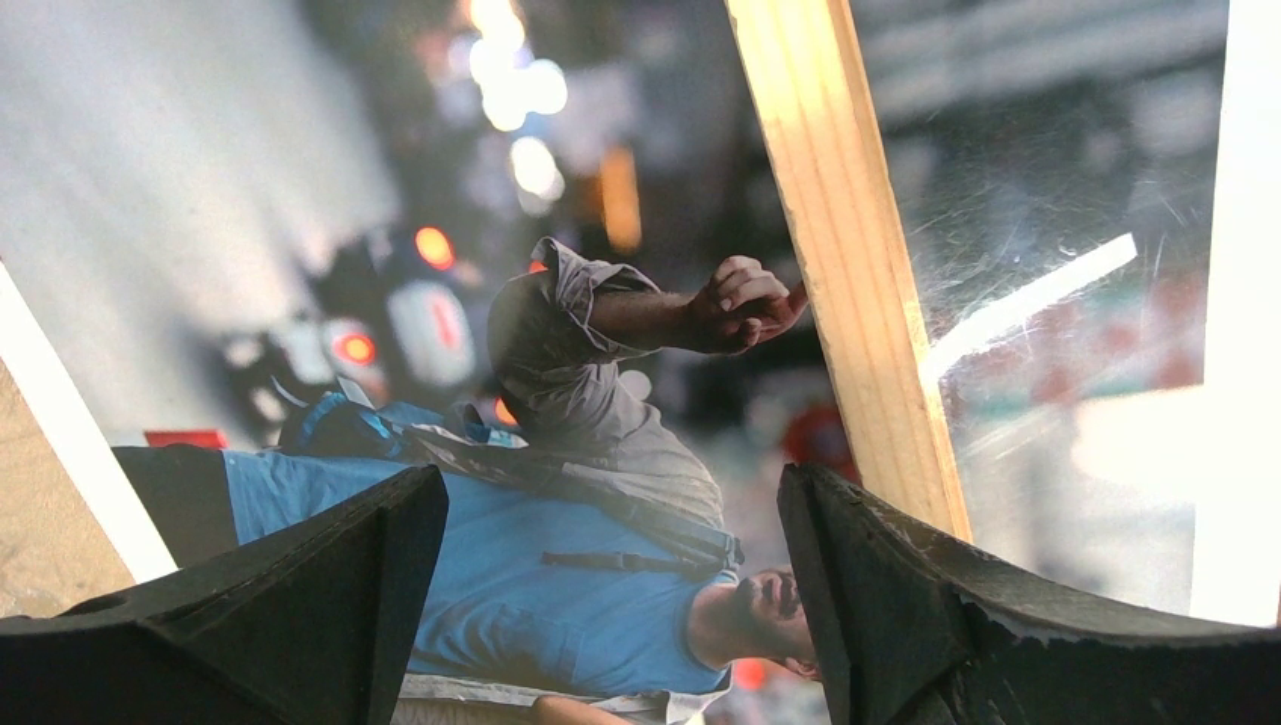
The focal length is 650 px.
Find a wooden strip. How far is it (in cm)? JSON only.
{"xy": [798, 44], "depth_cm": 11.6}
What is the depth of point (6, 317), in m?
0.169
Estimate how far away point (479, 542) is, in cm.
17.4
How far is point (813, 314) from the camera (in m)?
0.135
